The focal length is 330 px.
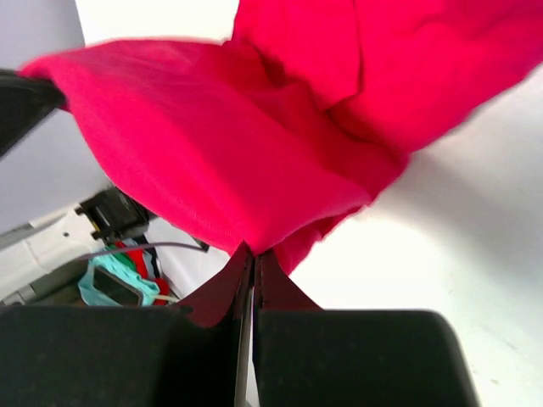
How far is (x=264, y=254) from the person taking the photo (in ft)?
0.41

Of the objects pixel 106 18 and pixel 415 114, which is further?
pixel 106 18

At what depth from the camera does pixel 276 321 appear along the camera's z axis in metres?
0.03

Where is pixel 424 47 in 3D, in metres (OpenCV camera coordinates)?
(0.100, -0.105, 0.215)

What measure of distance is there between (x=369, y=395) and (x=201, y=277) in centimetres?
73.2

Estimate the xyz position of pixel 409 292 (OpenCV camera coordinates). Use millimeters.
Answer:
(137, 83, 329)

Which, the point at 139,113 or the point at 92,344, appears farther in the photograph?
the point at 139,113

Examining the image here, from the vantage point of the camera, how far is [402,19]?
215mm

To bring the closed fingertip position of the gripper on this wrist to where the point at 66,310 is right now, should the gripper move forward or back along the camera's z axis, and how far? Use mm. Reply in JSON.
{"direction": "back", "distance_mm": 116}

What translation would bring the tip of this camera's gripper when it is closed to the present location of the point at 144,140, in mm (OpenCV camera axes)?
(-58, -51, 19)

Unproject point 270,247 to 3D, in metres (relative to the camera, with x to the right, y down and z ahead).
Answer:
(-0.001, 0.015, 0.131)

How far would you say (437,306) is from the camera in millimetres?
313

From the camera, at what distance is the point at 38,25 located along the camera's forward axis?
1.871 ft

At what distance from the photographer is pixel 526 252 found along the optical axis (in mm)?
236

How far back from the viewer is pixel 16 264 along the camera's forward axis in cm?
45.7

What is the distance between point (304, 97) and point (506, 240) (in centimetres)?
18.6

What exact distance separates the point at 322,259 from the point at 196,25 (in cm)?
30.7

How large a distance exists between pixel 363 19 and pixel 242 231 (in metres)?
0.19

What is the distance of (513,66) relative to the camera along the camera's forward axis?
0.19 metres

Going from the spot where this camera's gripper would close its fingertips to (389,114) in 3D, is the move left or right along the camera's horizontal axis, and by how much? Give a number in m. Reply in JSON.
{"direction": "right", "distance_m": 0.095}

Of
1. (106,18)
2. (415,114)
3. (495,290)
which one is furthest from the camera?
(106,18)

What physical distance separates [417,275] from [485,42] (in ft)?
0.66

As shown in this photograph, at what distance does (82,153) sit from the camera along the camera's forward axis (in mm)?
783

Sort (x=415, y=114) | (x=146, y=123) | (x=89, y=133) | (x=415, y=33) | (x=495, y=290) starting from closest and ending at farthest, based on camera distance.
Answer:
(x=146, y=123), (x=89, y=133), (x=415, y=33), (x=415, y=114), (x=495, y=290)

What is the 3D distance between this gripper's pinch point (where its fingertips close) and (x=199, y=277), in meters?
0.62

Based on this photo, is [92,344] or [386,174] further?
[386,174]

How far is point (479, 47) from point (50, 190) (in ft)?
2.86
